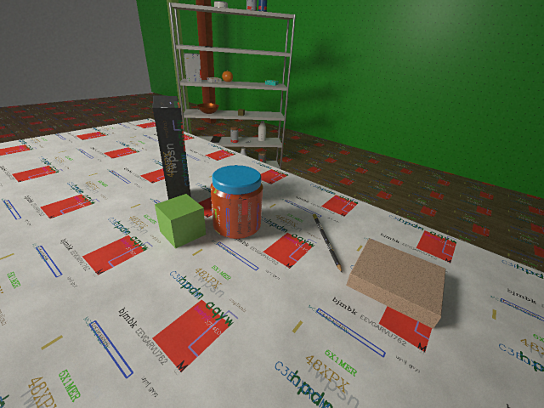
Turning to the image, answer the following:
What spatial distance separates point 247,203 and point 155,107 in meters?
0.192

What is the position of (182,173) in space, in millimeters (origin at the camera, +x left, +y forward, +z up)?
(152, 438, 51)

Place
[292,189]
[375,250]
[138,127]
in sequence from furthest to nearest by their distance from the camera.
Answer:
[138,127], [292,189], [375,250]

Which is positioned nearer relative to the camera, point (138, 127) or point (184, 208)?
point (184, 208)

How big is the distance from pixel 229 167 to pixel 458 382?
0.392 m

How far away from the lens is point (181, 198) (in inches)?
16.60

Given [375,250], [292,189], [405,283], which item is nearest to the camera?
[405,283]

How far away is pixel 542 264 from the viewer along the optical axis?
55.97 inches

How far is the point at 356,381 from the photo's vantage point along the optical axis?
258 millimetres

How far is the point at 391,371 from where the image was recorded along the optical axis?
0.268 meters

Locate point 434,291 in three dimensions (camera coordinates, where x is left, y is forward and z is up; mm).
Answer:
(-208, 331, -112)

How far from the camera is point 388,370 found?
0.269m

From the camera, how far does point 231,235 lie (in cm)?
41.8

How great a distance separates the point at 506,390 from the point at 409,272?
0.142 metres

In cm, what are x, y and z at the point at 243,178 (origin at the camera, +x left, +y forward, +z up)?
(4.3, 39.4, 3.8)

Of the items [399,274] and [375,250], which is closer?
[399,274]

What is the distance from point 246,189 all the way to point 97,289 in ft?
0.760

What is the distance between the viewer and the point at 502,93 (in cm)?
201.4

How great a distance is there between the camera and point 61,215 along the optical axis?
0.450 meters

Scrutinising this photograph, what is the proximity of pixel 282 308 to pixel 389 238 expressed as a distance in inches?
9.73

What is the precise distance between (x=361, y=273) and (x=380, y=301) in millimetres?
41

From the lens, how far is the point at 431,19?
2090mm

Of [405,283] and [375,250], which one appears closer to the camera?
[405,283]
